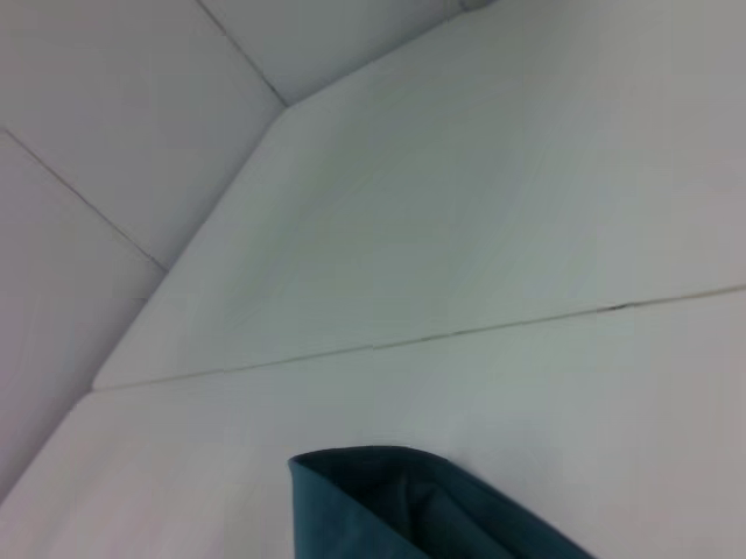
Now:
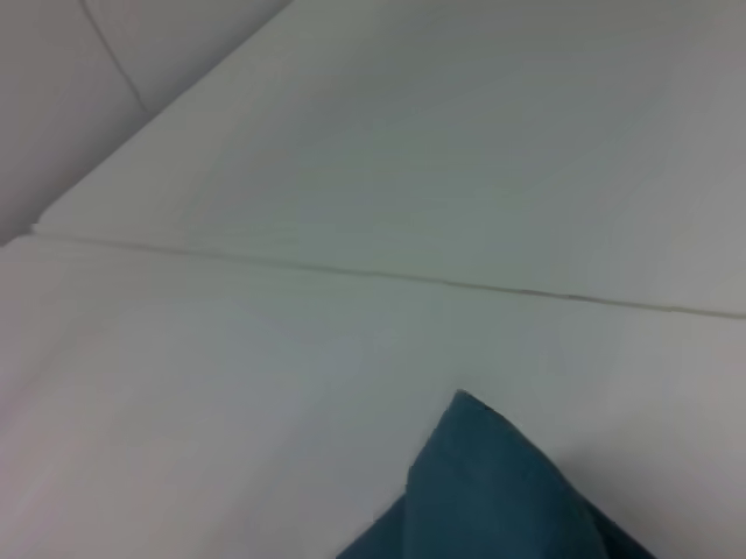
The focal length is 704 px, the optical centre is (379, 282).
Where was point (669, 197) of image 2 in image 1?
[518, 240]
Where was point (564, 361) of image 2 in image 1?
[455, 383]
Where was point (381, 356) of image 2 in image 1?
[340, 416]
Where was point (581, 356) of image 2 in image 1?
[465, 376]
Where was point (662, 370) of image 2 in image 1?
[514, 371]
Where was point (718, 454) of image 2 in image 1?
[547, 419]
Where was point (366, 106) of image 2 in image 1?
[316, 222]
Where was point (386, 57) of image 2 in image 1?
[327, 177]
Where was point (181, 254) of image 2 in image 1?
[198, 380]
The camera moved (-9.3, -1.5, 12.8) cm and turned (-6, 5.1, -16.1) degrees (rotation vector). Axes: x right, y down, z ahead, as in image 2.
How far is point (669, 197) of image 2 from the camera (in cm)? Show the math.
Same point in image 1: (518, 240)
Lens distortion: small
Corrected for the turn = (518, 240) rotated by (6, -5.1, 16.1) degrees = (472, 199)
Shift in x = 472 - 669 = -197 px
Pixels from centre = 472 - 379 = 93 px
Depth = (focal length * move right - pixels from centre * move ahead) / shift = (704 * (-9.3) - 93 * 12.8) / (-197) = (-6547.2 - 1190.4) / (-197) = -7737.6 / (-197) = 39.3 cm
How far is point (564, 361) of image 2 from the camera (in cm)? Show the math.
Same point in image 1: (455, 383)
Lens distortion: small
Corrected for the turn = (455, 383) rotated by (6, -5.1, 16.1) degrees = (372, 317)
Shift in x = 372 - 564 = -192 px
Pixels from centre = 372 - 379 = -7 px
Depth = (focal length * move right - pixels from centre * move ahead) / shift = (704 * (-9.3) - (-7) * 12.8) / (-192) = (-6547.2 - (-89.6)) / (-192) = -6457.6 / (-192) = 33.6 cm
